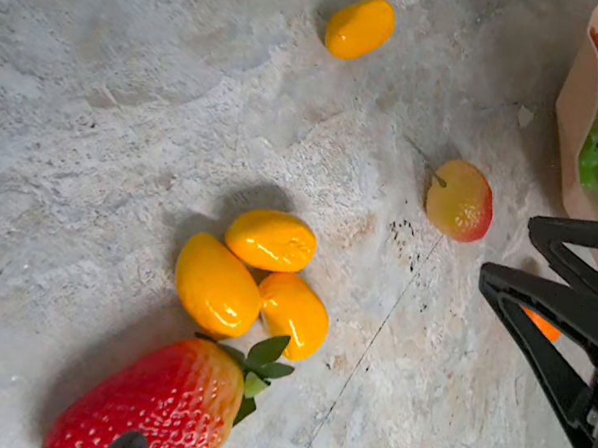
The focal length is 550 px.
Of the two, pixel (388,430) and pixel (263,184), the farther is pixel (388,430).
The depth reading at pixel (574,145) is 0.307 m.
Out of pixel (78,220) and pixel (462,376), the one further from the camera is pixel (462,376).
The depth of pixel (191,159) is 0.222 m.
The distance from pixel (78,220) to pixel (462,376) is 0.241 m.
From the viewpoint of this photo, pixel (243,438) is 0.253 m away.
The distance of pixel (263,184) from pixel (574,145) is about 0.194 m.
